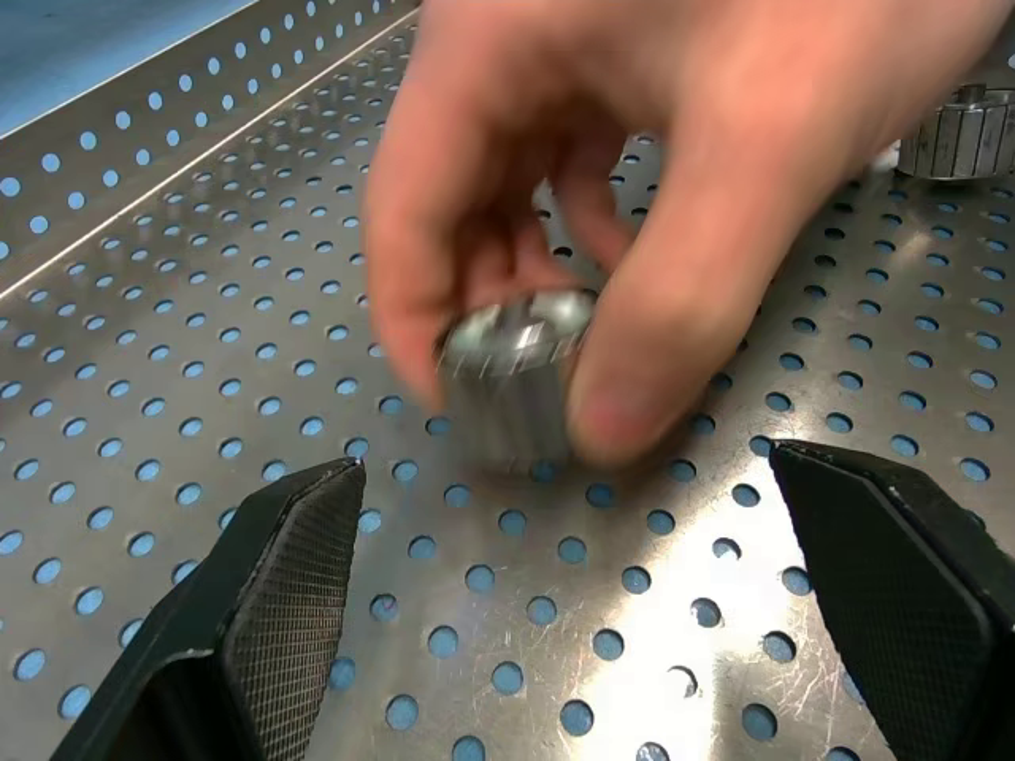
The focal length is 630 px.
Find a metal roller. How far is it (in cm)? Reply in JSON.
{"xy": [517, 373], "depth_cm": 13.2}
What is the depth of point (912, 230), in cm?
22.8
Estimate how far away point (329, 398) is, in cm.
19.7
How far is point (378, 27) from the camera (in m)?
0.354
